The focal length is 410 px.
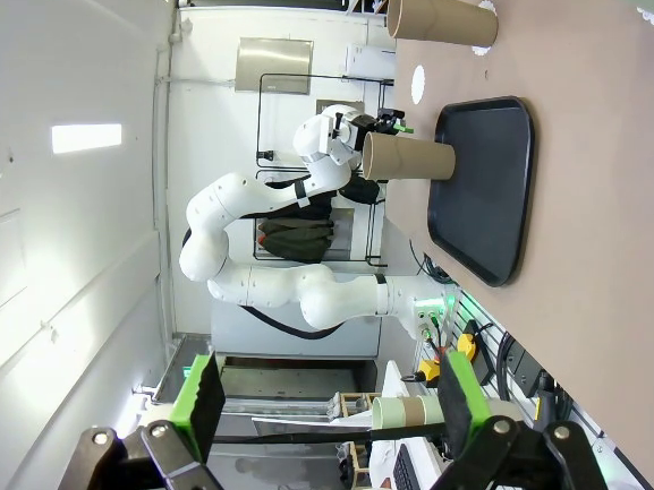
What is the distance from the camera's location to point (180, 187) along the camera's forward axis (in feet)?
13.979

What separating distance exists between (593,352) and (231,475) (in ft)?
11.592

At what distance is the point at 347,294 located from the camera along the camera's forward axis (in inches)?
40.26

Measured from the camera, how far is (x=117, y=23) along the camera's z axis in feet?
8.874

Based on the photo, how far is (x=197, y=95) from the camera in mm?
4065

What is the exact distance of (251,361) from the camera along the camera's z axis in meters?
5.589

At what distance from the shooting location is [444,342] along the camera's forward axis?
3.370ft

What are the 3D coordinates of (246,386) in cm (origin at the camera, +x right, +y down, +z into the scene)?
(-109.6, 193.1, 530.9)

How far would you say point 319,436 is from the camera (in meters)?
0.708

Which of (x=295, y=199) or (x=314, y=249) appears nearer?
(x=295, y=199)

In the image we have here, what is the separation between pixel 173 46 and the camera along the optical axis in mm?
3929

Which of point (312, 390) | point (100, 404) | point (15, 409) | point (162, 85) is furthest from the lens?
point (312, 390)

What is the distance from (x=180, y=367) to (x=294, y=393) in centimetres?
167.7

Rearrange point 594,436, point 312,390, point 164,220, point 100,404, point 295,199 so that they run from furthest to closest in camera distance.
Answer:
point 312,390, point 164,220, point 100,404, point 295,199, point 594,436

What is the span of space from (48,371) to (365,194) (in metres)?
3.294

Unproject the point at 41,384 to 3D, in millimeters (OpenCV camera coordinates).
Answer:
(-1698, 819, 1925)

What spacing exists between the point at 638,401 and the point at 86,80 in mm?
3220

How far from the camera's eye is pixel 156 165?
3965 millimetres

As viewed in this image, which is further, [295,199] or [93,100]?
[93,100]

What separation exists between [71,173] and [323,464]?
3148mm

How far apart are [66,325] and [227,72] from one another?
3010 millimetres

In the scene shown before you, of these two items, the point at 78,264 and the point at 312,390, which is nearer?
the point at 78,264

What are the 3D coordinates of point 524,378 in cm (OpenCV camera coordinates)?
(36.1, 24.1, 66.3)
